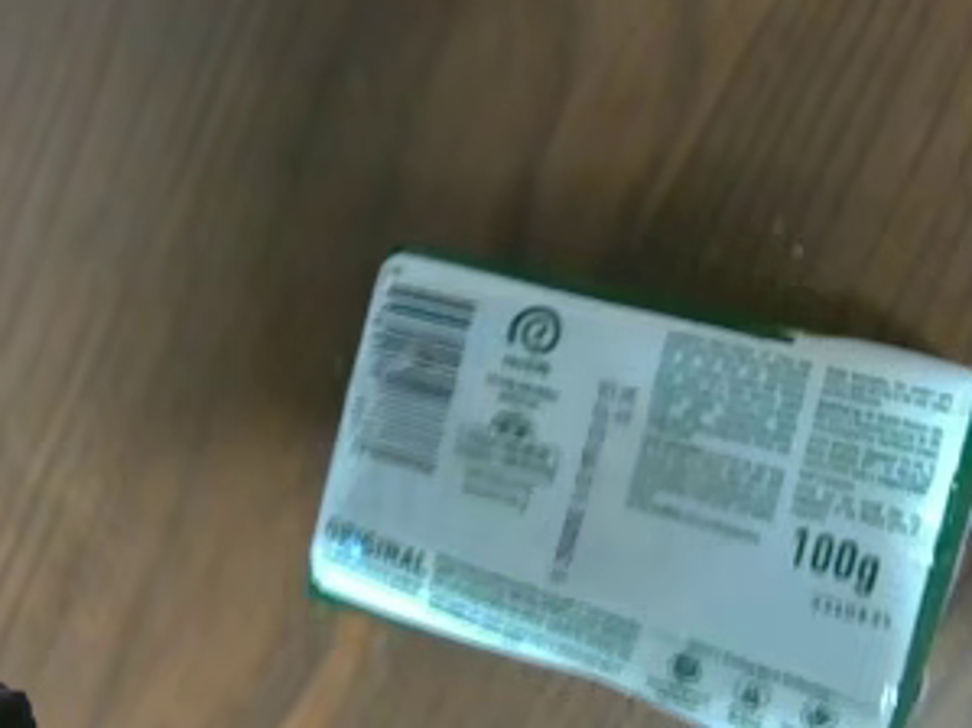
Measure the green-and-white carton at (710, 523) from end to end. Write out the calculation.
Actual size ≈ 8.7 cm
Endpoints: (344, 414), (948, 595)
Size in the image = sqrt((948 - 344)^2 + (595 - 414)^2) = 631 px
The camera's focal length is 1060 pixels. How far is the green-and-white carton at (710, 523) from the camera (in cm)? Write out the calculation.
Depth = focal length * actual size / size in the image = 1060 * 8.7 / 631 = 14.6 cm
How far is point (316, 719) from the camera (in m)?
0.191
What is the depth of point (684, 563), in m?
0.137
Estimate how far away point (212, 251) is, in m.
0.200
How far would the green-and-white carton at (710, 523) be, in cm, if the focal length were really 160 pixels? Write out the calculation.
Depth = focal length * actual size / size in the image = 160 * 8.7 / 631 = 2.2 cm
